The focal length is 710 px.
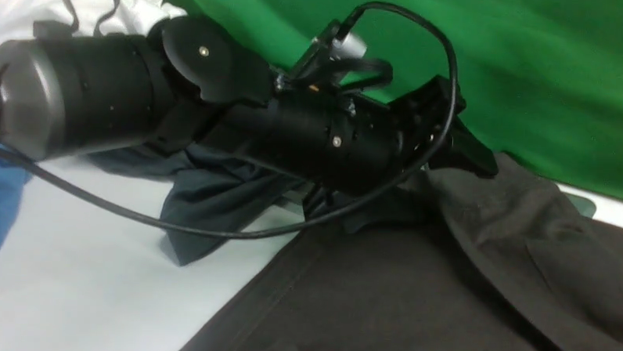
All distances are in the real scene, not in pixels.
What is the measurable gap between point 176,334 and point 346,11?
1.017ft

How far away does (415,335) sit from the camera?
0.47 metres

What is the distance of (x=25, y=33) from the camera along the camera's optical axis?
0.67 m

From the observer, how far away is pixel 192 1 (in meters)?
0.71

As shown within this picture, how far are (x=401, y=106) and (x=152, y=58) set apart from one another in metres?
0.17

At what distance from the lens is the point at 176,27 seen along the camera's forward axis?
0.39 metres

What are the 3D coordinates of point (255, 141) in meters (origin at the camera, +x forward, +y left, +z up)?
(0.424, 0.033, 0.020)

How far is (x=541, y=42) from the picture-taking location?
21.14 inches

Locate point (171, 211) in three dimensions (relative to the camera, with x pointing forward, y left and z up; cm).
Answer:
(58.8, 11.6, -3.0)

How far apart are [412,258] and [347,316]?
7.2 centimetres

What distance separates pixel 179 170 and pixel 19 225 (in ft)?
0.47

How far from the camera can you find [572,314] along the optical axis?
1.497ft

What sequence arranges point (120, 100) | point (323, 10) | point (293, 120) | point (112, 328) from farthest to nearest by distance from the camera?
point (323, 10) > point (112, 328) > point (293, 120) > point (120, 100)

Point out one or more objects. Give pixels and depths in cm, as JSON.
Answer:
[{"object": "shirt", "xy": [372, 311], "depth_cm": 49.1}]

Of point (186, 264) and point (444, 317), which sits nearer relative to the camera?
point (444, 317)

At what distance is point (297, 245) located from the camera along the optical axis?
551 millimetres

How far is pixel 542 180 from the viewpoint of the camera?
56.9cm
